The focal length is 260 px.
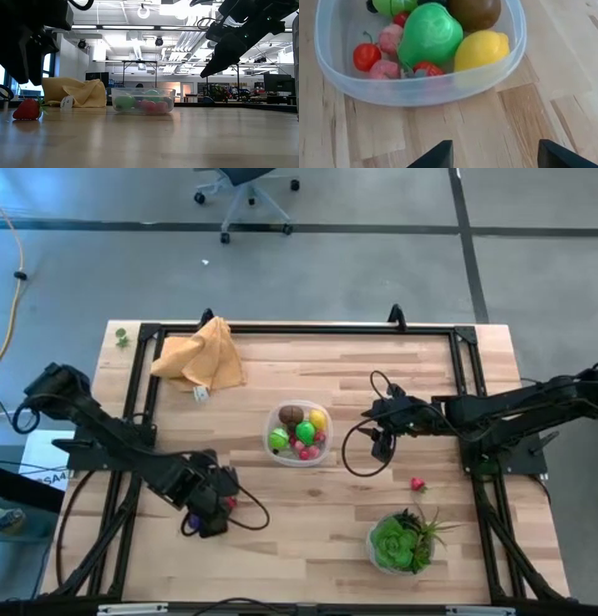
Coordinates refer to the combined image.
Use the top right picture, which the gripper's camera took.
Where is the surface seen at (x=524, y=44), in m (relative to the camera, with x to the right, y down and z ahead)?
(0.069, -0.035, 0.234)

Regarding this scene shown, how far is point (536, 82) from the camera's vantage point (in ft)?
0.784

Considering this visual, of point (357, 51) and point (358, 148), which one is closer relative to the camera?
point (358, 148)

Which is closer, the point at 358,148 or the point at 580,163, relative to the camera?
the point at 580,163

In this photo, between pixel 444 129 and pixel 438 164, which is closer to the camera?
pixel 438 164

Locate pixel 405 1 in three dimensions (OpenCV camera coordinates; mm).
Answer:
(-38, -74, 248)

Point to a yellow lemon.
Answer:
(481, 47)

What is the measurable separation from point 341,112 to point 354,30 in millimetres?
94

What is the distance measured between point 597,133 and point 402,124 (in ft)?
0.543

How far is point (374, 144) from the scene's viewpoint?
212 millimetres

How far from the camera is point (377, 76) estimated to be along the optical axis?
0.735 feet

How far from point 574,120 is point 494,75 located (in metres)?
0.083

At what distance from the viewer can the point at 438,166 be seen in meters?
0.079

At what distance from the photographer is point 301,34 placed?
28.1 cm

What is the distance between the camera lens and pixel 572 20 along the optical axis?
0.925 ft

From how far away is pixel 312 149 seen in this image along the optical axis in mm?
212

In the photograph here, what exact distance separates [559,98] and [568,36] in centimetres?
8.0

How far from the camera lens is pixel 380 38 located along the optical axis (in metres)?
0.247

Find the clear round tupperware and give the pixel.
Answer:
[332, 56]
